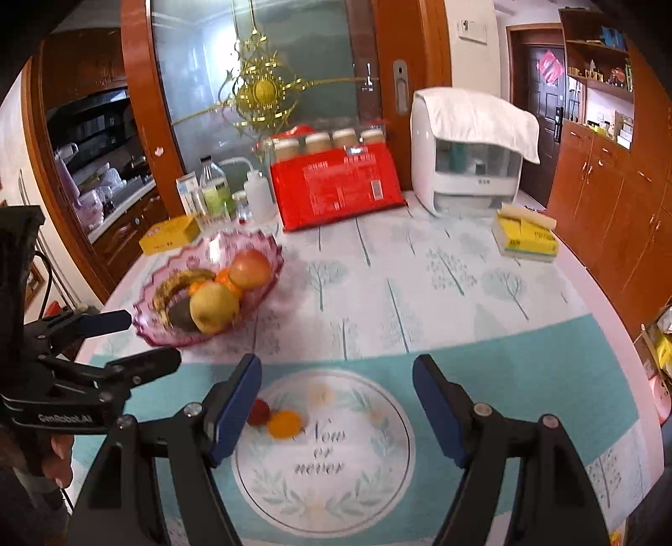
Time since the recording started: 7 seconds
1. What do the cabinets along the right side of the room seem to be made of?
Reddish-brown wood
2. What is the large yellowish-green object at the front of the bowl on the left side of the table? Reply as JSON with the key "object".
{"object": "a round yellowish-green fruit"}
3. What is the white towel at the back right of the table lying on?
The white towel is lying on top of a white box-like container with a clear front.
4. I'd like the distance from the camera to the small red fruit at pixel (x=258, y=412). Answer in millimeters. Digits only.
249
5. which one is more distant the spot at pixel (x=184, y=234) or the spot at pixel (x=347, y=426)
spot at pixel (x=184, y=234)
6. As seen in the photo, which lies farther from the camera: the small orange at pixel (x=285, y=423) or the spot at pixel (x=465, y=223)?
spot at pixel (x=465, y=223)
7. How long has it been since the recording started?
It has been 7 seconds since the recording started.
